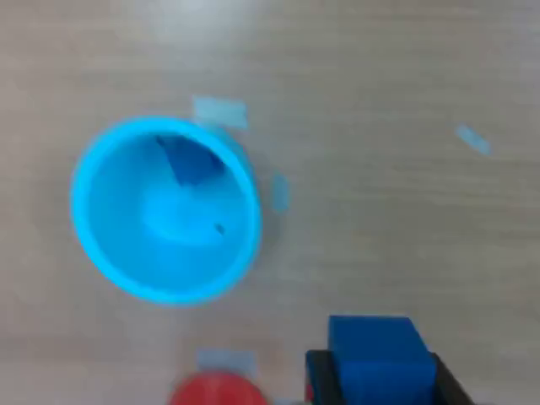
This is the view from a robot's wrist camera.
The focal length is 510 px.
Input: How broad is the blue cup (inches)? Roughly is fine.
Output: 4
